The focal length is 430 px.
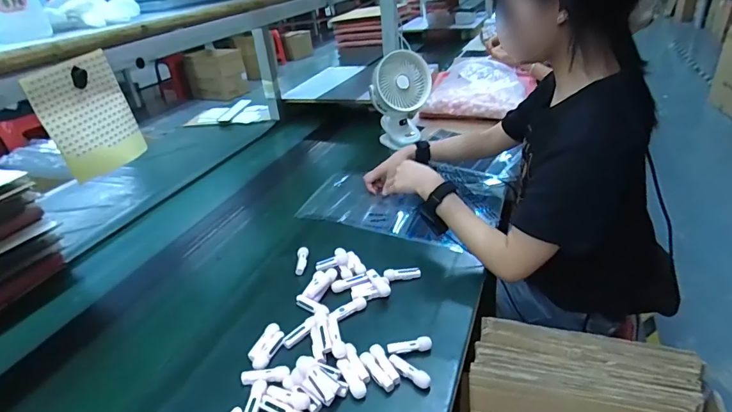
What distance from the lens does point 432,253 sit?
2.730ft

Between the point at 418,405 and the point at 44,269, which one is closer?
the point at 418,405

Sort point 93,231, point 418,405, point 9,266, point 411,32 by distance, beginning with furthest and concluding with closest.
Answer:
point 411,32
point 93,231
point 9,266
point 418,405

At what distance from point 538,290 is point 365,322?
36.6cm

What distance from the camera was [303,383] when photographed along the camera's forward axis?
1.860 ft

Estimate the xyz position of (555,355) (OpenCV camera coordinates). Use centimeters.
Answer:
(28.9, 22.7, 65.6)

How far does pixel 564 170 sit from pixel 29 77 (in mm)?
683

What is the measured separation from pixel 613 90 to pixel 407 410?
560mm

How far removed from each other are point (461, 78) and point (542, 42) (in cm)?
76.5

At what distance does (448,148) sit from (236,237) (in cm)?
55.7

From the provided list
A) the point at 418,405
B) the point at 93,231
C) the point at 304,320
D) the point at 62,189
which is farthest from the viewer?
the point at 62,189

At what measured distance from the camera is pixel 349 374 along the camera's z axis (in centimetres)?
59.2

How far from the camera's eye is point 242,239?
0.923 m

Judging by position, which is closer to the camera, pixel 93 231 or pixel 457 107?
pixel 93 231

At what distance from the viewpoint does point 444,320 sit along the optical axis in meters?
0.703

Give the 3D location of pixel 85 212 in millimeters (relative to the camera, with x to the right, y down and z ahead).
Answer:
(-704, 15, 1081)

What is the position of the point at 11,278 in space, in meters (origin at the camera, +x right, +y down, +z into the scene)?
(-0.652, 0.134, 0.794)

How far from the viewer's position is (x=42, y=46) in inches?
16.91

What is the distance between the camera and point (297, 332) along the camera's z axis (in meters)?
0.660

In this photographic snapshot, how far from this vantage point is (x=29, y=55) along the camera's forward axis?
41.9cm

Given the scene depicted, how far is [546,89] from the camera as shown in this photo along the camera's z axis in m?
0.805

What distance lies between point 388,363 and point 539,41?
536 millimetres

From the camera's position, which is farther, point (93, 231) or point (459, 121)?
point (459, 121)
